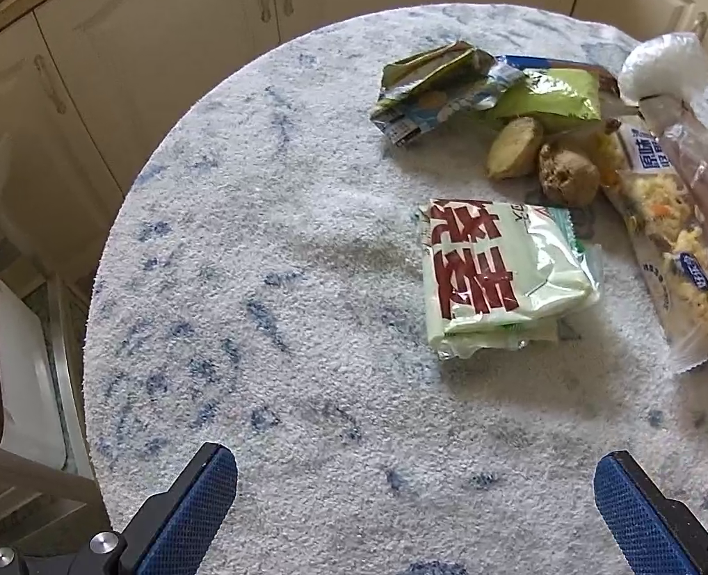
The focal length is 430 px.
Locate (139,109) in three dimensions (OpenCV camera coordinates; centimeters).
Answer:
(-44.3, -36.4, 74.5)

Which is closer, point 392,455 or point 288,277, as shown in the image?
point 392,455

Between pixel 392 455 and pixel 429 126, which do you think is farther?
pixel 429 126

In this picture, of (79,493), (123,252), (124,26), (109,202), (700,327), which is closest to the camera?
(700,327)

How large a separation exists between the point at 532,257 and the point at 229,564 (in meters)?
0.16

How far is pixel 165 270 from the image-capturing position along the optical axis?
189 millimetres

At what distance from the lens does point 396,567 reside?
11.9 centimetres

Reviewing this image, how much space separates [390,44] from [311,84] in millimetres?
77

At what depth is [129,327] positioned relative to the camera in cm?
17.5

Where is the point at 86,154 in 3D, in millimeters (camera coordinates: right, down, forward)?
(-571, -288, 754)

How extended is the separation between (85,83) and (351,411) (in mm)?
834

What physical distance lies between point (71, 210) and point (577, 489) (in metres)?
1.05

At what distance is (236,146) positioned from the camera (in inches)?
9.07

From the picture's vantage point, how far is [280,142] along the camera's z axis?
22.8 cm

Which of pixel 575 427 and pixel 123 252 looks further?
pixel 123 252

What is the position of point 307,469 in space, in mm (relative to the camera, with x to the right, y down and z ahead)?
(-17, 62, 139)

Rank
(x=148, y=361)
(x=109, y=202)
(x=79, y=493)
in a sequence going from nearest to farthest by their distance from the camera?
(x=148, y=361) → (x=79, y=493) → (x=109, y=202)

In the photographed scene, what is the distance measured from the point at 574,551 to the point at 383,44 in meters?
0.33

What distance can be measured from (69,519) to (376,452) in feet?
1.85

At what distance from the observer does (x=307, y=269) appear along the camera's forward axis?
7.23 inches

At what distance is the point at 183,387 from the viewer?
0.16 meters

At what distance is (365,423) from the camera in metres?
0.15

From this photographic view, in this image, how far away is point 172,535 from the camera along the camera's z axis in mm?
72
